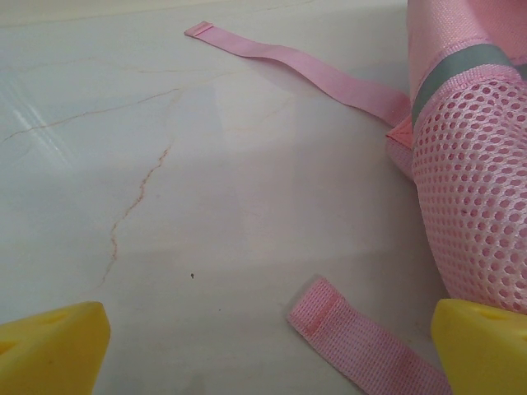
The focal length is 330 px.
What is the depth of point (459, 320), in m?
0.082
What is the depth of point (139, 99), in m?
0.255
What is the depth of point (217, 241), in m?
0.173
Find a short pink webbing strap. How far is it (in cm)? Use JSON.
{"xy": [363, 350], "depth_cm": 13.5}
